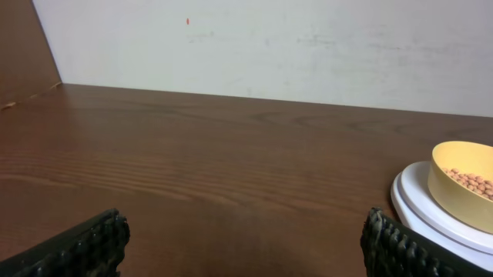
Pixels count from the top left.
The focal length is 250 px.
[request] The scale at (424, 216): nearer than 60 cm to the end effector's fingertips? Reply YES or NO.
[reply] YES.
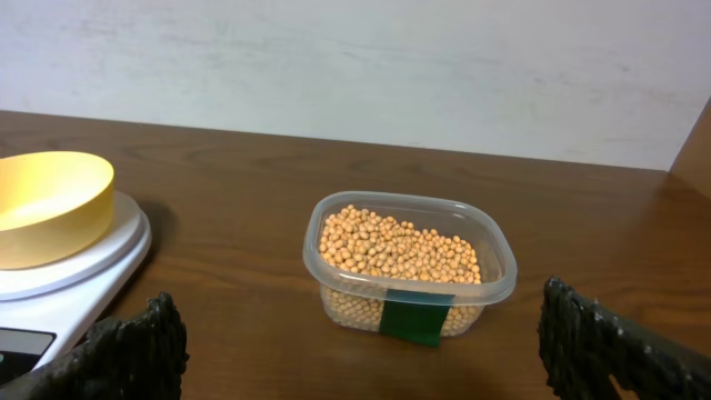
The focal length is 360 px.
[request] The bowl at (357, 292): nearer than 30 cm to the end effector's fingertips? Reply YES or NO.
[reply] YES.
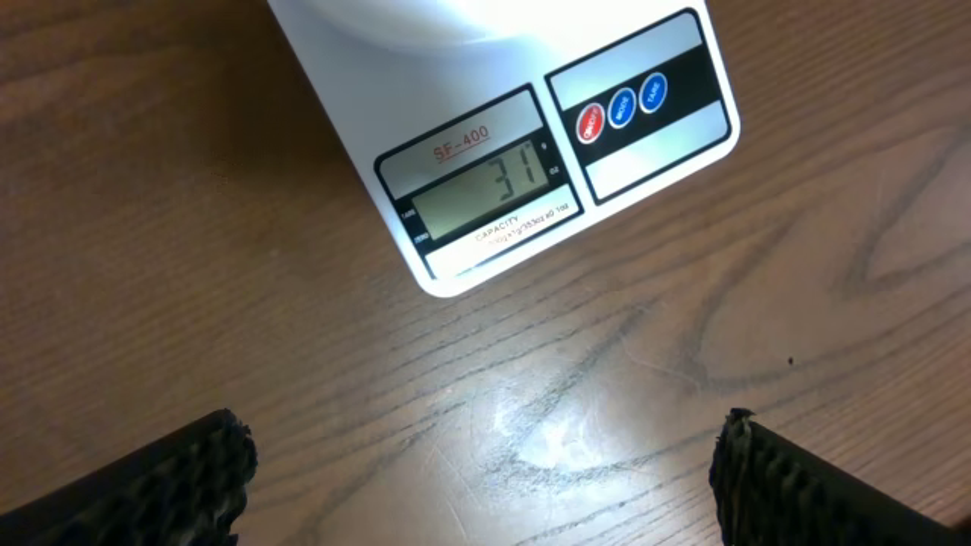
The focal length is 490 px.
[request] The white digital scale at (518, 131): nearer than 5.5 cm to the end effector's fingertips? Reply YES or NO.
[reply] NO.
